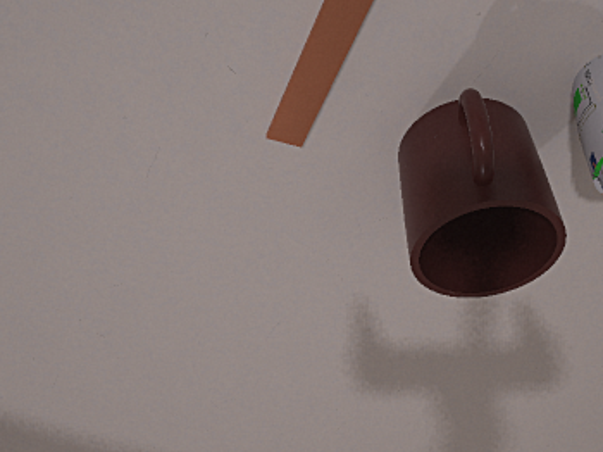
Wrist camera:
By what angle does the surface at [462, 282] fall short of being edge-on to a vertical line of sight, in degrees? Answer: approx. 1 degree
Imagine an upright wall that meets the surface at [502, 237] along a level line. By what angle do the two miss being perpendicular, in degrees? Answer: approx. 88 degrees
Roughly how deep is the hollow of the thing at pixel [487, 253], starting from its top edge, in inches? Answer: approx. 2.7 in
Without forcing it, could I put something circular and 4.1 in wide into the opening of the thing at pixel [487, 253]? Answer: no
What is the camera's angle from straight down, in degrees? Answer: approx. 50 degrees
